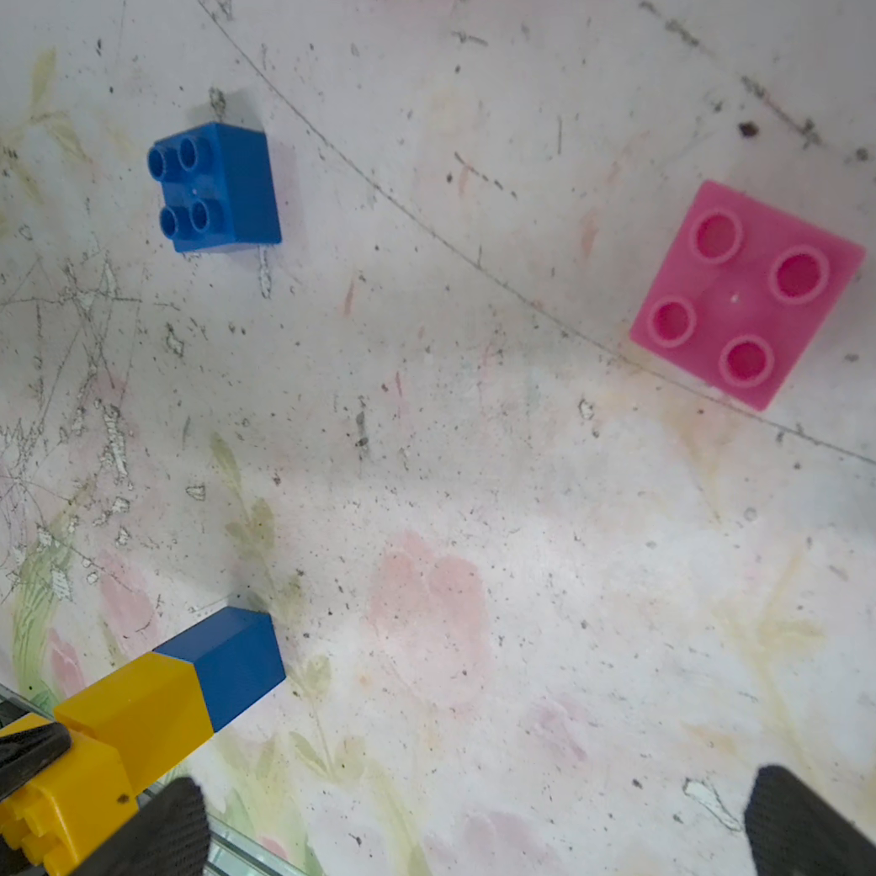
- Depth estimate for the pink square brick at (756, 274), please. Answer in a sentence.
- Seen from the camera, the pink square brick at (756, 274) lies at a depth of 109 millimeters.
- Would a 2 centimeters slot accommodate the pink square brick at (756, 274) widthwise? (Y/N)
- N
